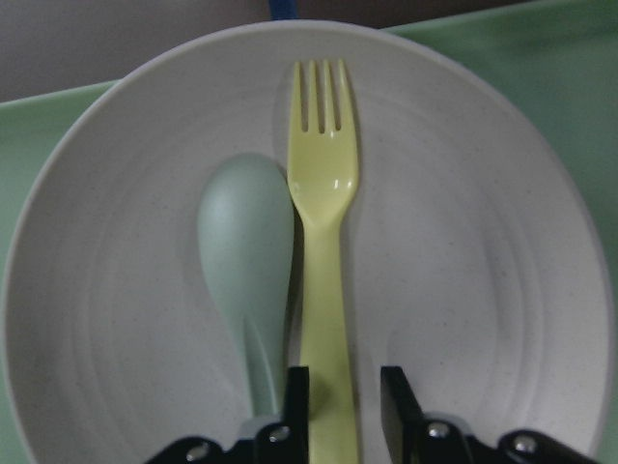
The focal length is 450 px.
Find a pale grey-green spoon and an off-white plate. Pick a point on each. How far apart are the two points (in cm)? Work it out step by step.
Pale grey-green spoon: pixel (246, 243), depth ≈ 15.8 cm
Off-white plate: pixel (483, 243), depth ≈ 15.9 cm
Gap in the image plane ≈ 8.4 cm
Depth gap = 15.9 - 15.8 = 0.1 cm
Distance = √(gap in the image plane² + depth gap²) = √(8.4² + 0.1²) = 8.4 cm
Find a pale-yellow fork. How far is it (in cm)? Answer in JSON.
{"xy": [323, 185], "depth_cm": 16.4}
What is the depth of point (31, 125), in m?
0.188
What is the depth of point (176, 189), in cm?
17.3
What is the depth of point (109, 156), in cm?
16.6
